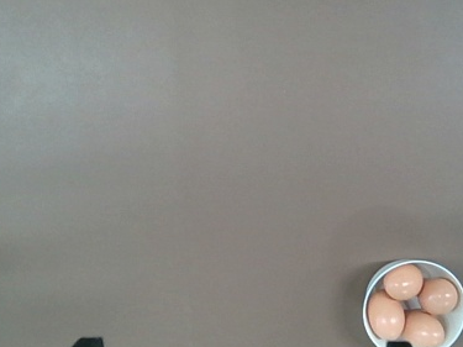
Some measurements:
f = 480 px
Judging by the image, how wide do you think the brown egg at (438, 298) is (centimetres)? Tell me briefly. I'd estimate 4.2 cm.
Give me the range from the camera to the brown egg at (438, 298). (Unit: centimetres) Tell me briefly. 53.8 cm.
